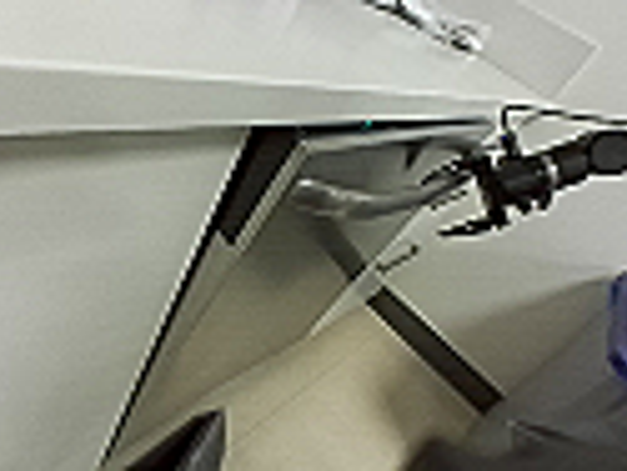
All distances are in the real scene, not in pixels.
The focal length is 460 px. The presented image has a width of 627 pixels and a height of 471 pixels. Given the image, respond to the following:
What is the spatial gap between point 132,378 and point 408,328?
116.3 centimetres

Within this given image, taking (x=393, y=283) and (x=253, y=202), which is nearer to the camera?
(x=253, y=202)

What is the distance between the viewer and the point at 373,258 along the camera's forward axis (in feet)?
3.749

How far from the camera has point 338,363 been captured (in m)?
1.417

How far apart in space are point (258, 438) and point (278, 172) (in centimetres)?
86.8

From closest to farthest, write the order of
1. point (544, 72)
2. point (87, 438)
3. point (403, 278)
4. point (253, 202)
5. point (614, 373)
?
point (253, 202) < point (87, 438) < point (614, 373) < point (544, 72) < point (403, 278)

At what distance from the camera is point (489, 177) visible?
2.337 feet

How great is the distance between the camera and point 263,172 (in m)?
0.445

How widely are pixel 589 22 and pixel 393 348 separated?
1087 millimetres

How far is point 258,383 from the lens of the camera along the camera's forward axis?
1219mm

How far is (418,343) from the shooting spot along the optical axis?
1.616m

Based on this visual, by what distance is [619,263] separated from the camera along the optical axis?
1.228 meters

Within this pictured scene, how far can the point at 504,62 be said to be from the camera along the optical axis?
127.1 cm

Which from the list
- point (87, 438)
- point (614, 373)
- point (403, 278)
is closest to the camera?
point (87, 438)

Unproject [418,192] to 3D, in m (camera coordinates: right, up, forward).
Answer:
(0.149, 0.061, 0.660)

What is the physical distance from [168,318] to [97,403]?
183mm

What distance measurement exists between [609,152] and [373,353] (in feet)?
3.328

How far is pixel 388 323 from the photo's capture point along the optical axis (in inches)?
65.52

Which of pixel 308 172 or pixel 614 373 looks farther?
pixel 614 373

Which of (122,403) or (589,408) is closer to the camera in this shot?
(122,403)

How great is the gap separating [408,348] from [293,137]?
1348 mm

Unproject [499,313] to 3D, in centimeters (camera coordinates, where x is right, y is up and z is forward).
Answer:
(56.7, -23.9, 143.3)

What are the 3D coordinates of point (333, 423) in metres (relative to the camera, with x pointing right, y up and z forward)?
(0.053, -0.511, 1.241)
